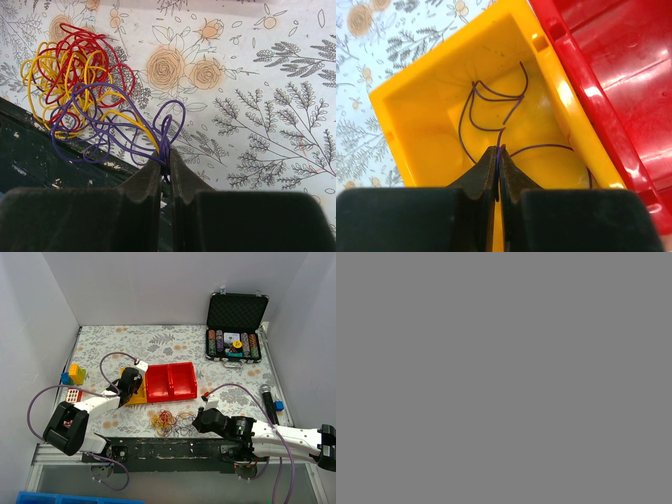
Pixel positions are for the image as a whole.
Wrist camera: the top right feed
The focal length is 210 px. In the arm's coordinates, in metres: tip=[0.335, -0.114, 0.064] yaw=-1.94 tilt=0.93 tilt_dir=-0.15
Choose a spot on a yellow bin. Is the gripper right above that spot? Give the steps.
Yellow bin: pixel (415, 120)
Going straight down, the gripper lands at: (511, 148)
Gap right in the picture ≈ -0.058 m
Gap up in the picture ≈ 0.024 m
Picture right, in the arm's axes = (cos(yaw), sin(yaw)) = (cos(-1.94), sin(-1.94)) = (-0.361, -0.933)
Picture up, in the arm's axes = (-sin(yaw), cos(yaw)) = (0.933, -0.361)
Move = gap right × picture right + gap up × picture up = -0.058 × (-0.361, -0.933) + 0.024 × (0.933, -0.361) = (0.043, 0.045) m
Goal = tip + move = (0.335, -0.114) + (0.043, 0.045) = (0.378, -0.069) m
Length of the move = √(0.043² + 0.045²) = 0.062 m
Lined up (within 0.02 m)? 0.062 ≥ 0.02, so no
